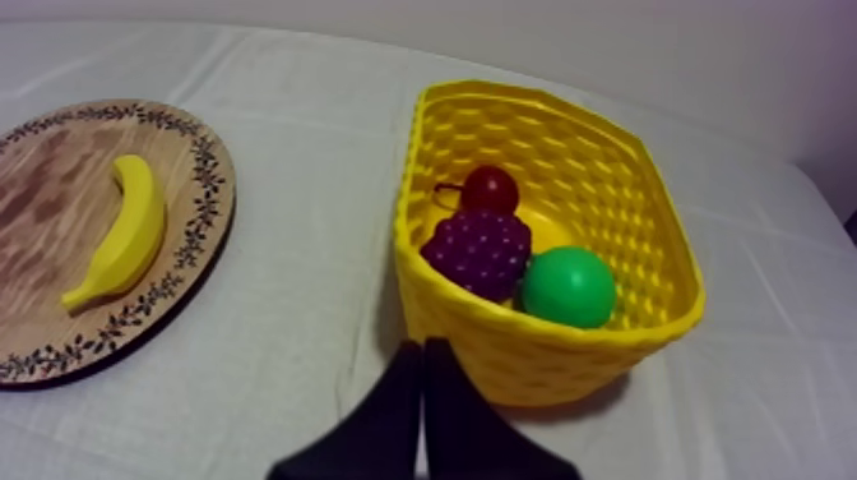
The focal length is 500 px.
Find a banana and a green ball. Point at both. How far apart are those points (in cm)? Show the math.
Banana: pixel (121, 232), depth ≈ 26.8 cm
Green ball: pixel (569, 286), depth ≈ 30.5 cm
Gap across the image ≈ 28.6 cm
Depth gap = 30.5 − 26.8 = 3.7 cm
Total distance = √(gap across the image² + depth gap²) = √(28.6² + 3.7²) = 28.8 cm
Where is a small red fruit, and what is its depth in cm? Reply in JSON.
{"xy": [489, 188], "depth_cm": 37.2}
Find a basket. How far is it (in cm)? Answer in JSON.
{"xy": [563, 350], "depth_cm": 22.1}
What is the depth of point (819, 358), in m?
0.378
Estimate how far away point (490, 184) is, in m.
0.373
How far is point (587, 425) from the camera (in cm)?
29.1
